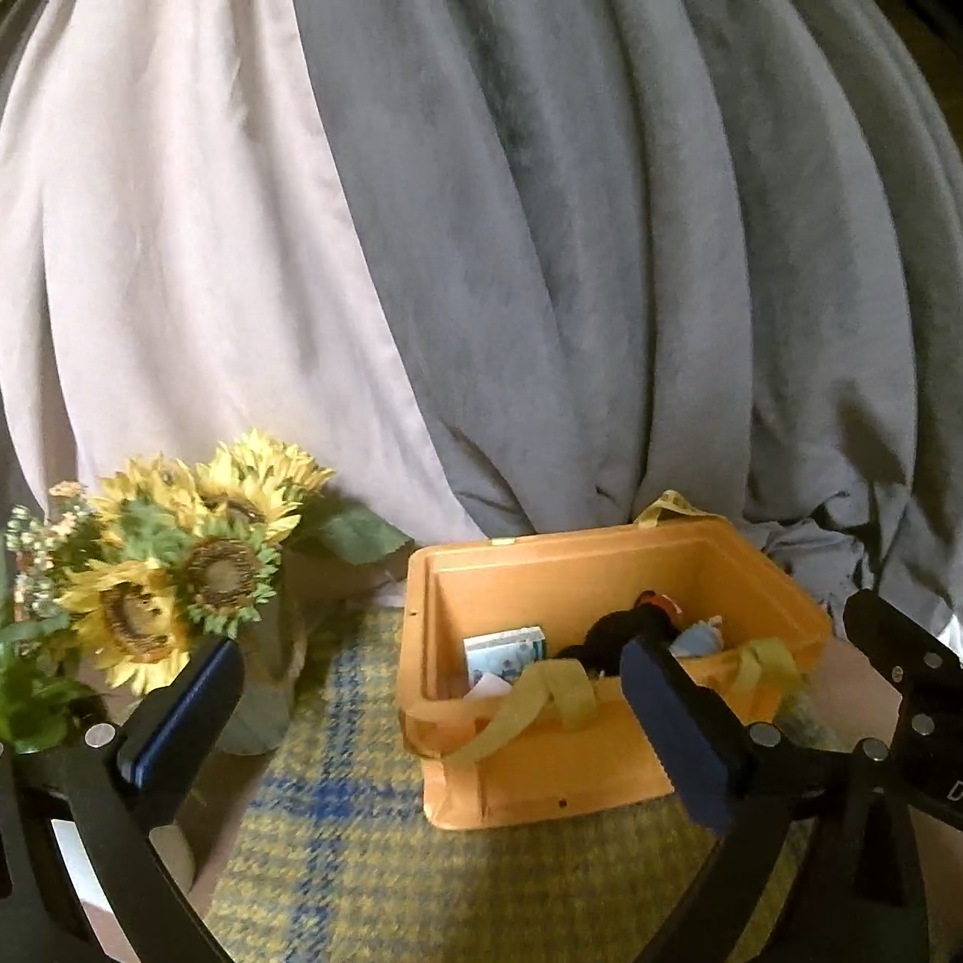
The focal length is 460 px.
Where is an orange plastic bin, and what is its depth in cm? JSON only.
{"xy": [558, 777], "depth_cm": 26.5}
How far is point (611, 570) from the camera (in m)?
0.384
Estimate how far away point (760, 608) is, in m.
0.284
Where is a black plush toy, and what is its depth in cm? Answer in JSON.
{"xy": [610, 635], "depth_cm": 33.6}
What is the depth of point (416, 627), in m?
0.293
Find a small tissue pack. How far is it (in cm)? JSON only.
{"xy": [505, 654], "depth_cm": 37.9}
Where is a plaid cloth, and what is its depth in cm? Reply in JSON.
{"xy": [348, 859], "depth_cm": 25.4}
